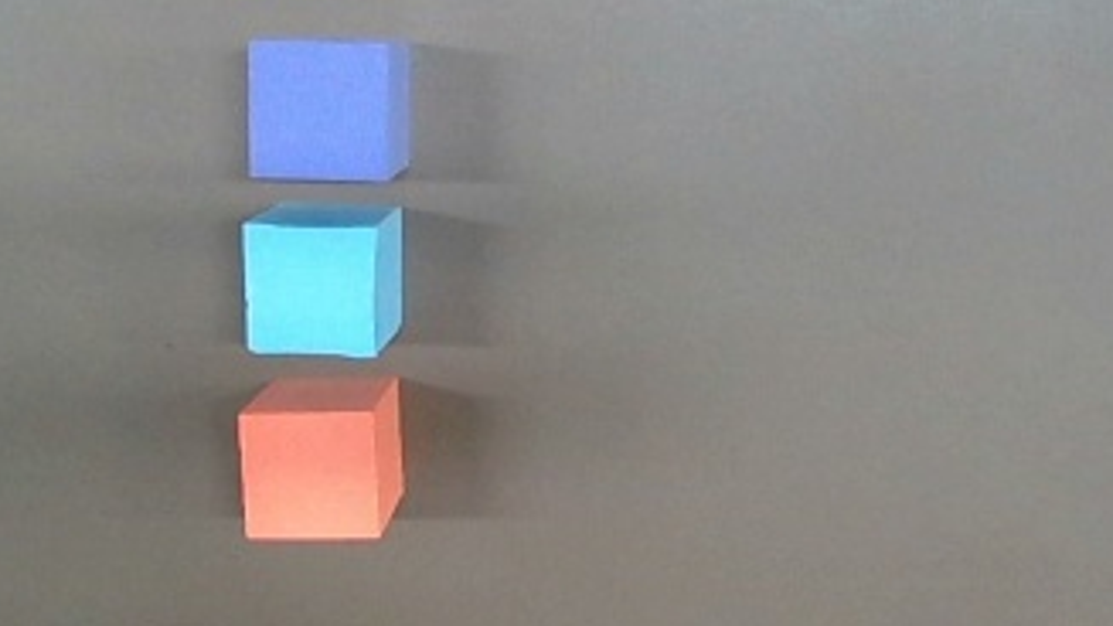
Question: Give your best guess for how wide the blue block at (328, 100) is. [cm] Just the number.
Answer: 6.8

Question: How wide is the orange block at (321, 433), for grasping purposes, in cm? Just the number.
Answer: 7.1

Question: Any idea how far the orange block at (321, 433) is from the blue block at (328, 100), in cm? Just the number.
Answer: 15.1

